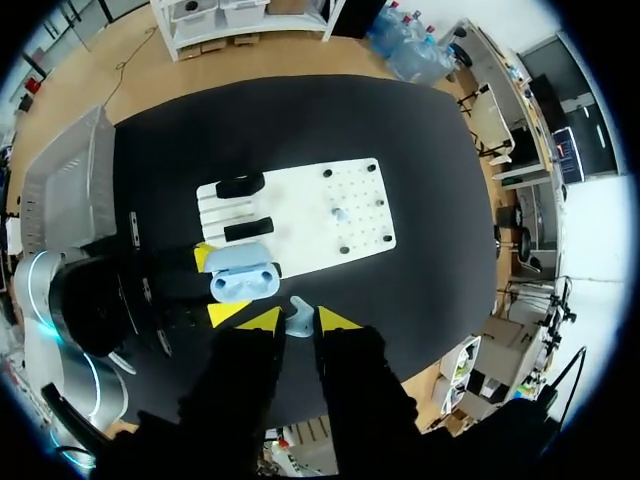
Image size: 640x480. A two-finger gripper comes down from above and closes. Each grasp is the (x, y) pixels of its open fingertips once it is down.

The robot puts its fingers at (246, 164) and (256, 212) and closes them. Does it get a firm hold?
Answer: Yes

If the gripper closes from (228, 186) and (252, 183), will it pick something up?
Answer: No

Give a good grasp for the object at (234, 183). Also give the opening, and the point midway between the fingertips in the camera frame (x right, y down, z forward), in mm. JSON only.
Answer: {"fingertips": [[239, 173], [243, 206]], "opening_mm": 48, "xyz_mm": [-92, -61, 282]}

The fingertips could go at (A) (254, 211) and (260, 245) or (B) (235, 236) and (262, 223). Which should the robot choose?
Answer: A

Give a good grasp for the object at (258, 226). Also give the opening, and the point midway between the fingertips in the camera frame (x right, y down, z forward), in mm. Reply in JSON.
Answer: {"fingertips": [[246, 215], [252, 245]], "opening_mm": 41, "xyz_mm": [-80, -4, 283]}

